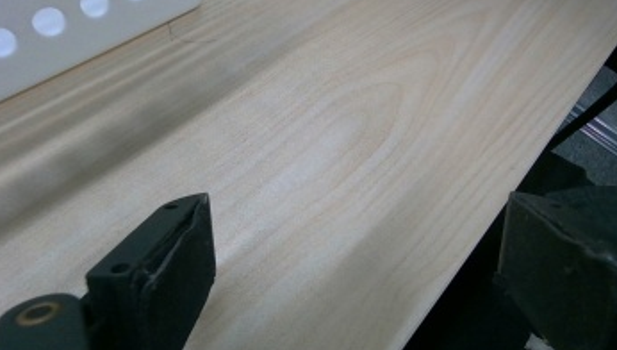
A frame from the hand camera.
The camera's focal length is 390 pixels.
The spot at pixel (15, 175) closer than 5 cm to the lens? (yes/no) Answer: No
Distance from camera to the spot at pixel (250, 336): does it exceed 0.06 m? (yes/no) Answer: Yes
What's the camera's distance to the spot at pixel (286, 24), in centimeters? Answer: It's roughly 17.1 cm from the lens.
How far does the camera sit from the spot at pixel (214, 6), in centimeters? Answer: The camera is 17.0 cm from the spot at pixel (214, 6).
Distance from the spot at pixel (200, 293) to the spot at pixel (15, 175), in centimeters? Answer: My estimate is 7.9 cm.
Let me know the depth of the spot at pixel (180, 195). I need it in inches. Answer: 5.0 in, roughly.
